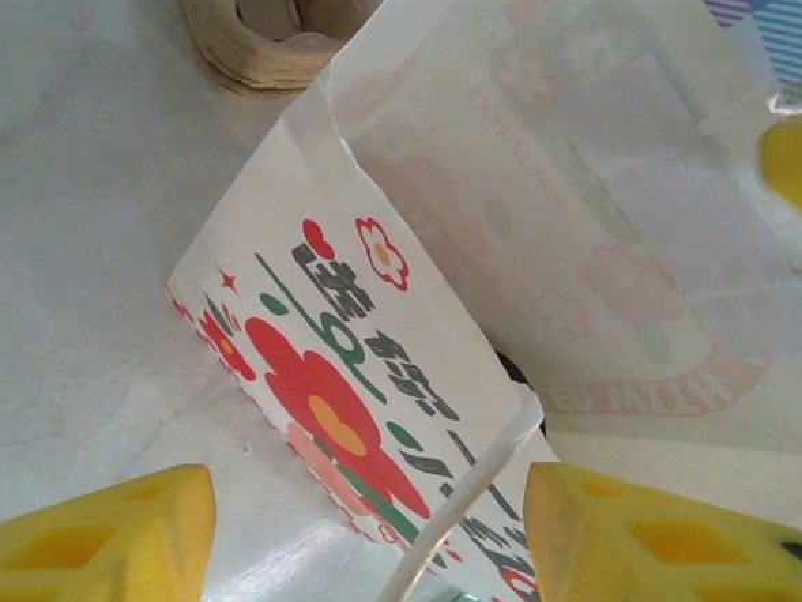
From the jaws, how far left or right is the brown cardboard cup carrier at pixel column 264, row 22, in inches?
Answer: 2.5 left
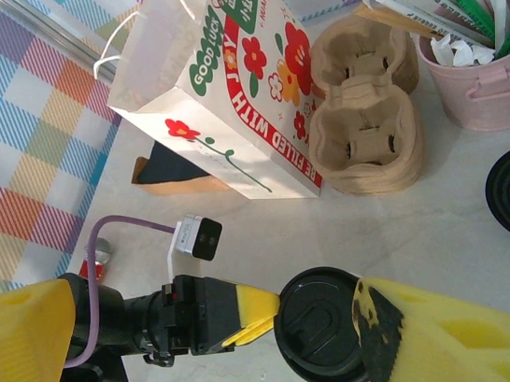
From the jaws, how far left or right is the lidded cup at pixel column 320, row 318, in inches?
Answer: 3.4 right
